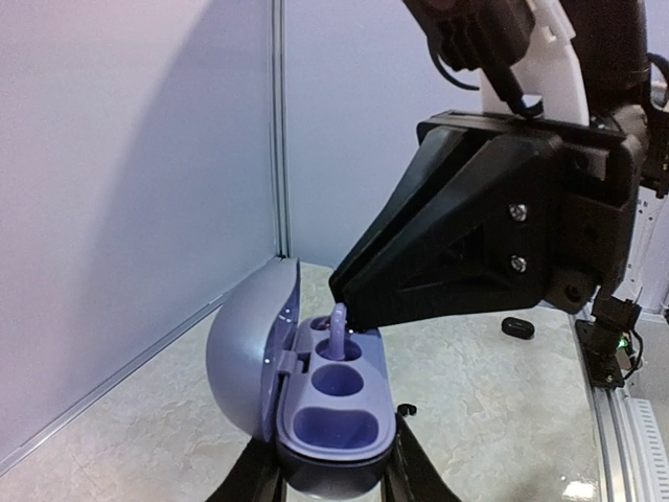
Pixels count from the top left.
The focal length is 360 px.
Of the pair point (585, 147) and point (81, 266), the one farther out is point (81, 266).
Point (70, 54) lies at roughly thirty-five centimetres from the camera.
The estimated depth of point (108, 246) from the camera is forty-eight centimetres.
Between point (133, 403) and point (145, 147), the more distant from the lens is point (145, 147).
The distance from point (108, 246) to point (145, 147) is seventeen centimetres.
